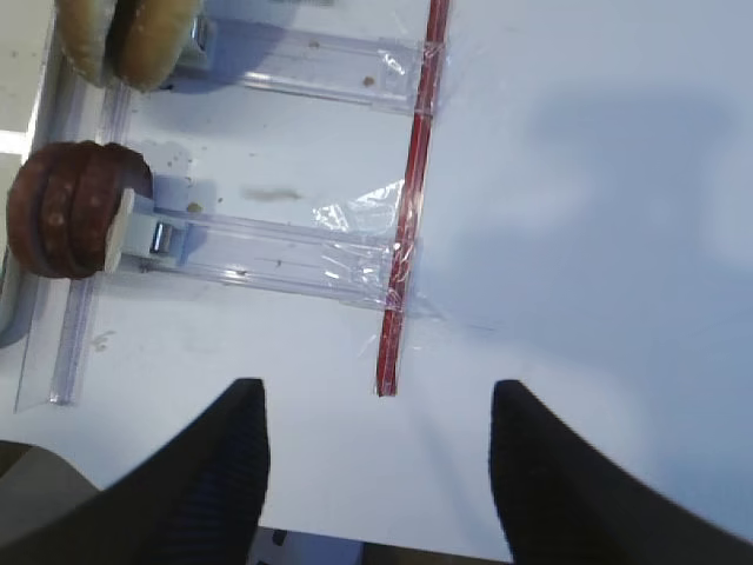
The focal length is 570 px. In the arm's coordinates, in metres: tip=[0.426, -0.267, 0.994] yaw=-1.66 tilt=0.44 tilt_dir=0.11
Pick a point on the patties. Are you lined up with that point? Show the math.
Patties: at (59, 212)
Where the gripper would land: (406, 345)
Gap right in the image: about -0.147 m
Gap up in the image: about 0.061 m
Image right, in the arm's axes = (cos(yaw), sin(yaw)) = (cos(-1.66), sin(-1.66)) = (-0.089, -0.996)
Image up, in the arm's axes = (-sin(yaw), cos(yaw)) = (0.996, -0.089)
Move = gap right * image right + gap up * image up = -0.147 * (-0.089, -0.996) + 0.061 * (0.996, -0.089) = (0.074, 0.141) m
Goal = tip + move = (0.426, -0.267) + (0.074, 0.141) = (0.500, -0.126) m
Distance to move = sqrt(0.074^2 + 0.141^2) = 0.159 m
Lined up (within 0.02 m)? 0.159 >= 0.02, so no
